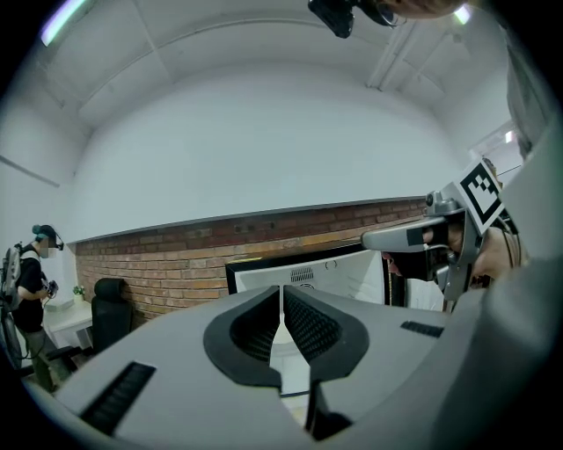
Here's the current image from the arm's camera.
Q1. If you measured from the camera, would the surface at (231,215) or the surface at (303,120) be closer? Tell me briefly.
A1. The surface at (231,215).

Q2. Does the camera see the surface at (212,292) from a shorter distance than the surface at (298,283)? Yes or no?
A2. No

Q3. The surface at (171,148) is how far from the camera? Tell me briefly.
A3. Depth: 63.3 centimetres.

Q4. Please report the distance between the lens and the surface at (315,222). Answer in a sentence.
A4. I'd estimate 74.6 centimetres.

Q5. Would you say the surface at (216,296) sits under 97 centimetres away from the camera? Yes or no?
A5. Yes

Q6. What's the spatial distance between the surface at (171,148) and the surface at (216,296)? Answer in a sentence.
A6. It's about 95.2 centimetres.

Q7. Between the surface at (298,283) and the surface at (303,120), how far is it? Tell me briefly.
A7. Roughly 91.1 centimetres.

